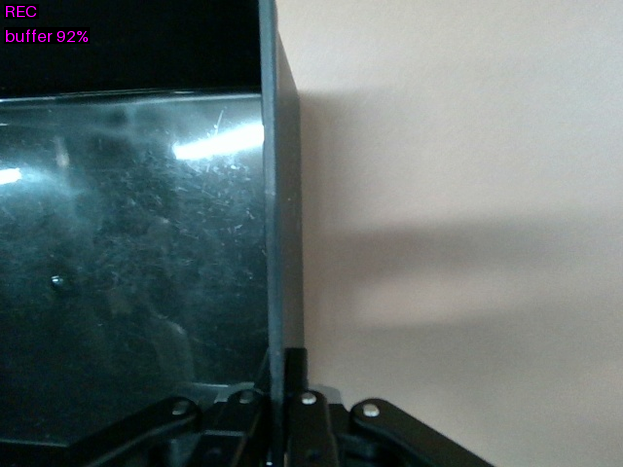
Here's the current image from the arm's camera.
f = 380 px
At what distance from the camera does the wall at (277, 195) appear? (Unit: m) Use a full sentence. In camera coordinates, the wall at (277, 195) has a depth of 0.107 metres.
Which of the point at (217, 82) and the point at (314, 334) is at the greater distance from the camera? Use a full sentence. Measured from the camera, the farther of the point at (217, 82) and the point at (314, 334) is the point at (314, 334).
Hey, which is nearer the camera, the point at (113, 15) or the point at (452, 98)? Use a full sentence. Of the point at (113, 15) and the point at (452, 98), the camera is closer to the point at (113, 15).
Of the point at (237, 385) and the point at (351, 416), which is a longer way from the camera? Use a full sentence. Looking at the point at (237, 385) and the point at (351, 416), the one further back is the point at (237, 385).
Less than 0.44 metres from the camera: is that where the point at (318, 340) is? yes
